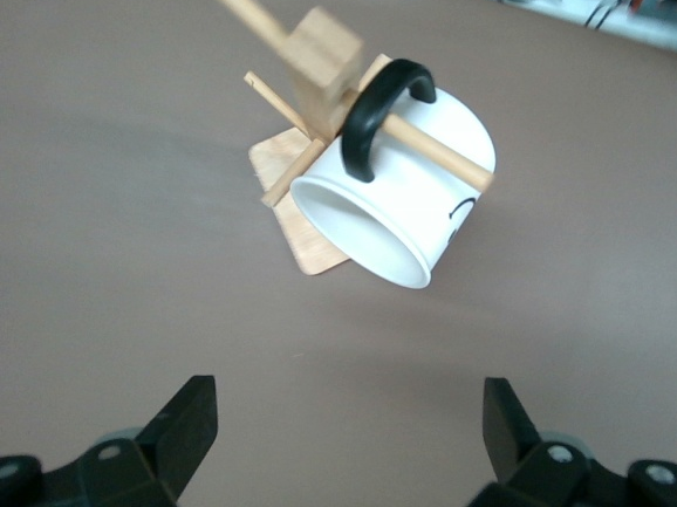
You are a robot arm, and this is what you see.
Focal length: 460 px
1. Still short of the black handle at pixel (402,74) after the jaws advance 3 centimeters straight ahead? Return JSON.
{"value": true}
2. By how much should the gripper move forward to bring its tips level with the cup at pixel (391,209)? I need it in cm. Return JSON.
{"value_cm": 6.3}
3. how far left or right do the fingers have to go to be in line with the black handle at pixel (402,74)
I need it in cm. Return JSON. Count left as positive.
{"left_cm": -2.1}
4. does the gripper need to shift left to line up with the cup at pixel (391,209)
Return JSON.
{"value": false}
